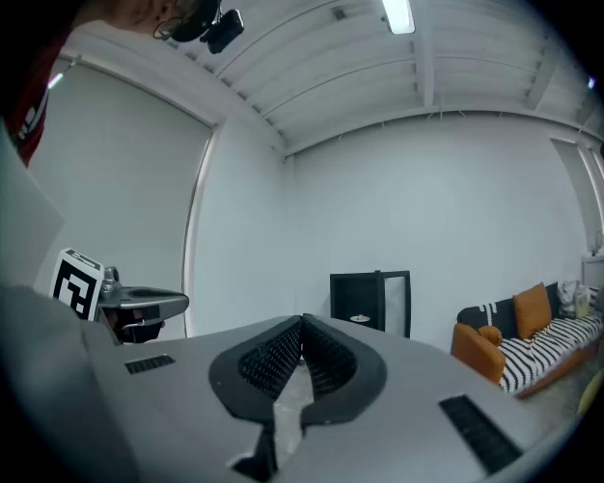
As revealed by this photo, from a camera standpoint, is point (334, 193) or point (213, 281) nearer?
point (213, 281)

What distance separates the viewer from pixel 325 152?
70.49 inches

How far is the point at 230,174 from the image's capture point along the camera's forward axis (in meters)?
1.245

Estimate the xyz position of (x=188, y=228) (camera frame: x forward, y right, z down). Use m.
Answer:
(1.043, -0.955, -0.113)

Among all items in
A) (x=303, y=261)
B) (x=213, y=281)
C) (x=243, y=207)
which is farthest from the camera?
(x=303, y=261)

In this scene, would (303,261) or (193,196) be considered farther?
(303,261)

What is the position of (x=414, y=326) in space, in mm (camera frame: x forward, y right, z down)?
(1039, 1041, 790)

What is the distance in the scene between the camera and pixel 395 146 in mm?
1331

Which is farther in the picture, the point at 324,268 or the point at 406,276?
the point at 324,268

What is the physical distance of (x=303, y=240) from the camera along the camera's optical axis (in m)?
1.773

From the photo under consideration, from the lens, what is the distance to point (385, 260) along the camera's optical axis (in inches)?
50.73

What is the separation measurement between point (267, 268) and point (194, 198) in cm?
100.4

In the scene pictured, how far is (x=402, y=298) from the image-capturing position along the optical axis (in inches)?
43.18

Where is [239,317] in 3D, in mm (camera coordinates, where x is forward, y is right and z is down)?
(1180, -565, 695)

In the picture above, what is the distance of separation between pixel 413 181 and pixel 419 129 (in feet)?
2.468

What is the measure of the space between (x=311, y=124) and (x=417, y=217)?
1.730 m

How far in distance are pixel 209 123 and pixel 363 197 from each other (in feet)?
6.159

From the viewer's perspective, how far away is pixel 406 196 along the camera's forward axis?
4.083ft

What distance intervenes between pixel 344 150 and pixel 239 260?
1791mm

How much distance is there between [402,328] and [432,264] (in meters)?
0.636

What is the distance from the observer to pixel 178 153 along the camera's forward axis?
3.144 feet

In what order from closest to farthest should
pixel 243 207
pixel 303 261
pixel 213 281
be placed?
pixel 213 281 < pixel 243 207 < pixel 303 261

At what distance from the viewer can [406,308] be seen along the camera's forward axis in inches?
41.17
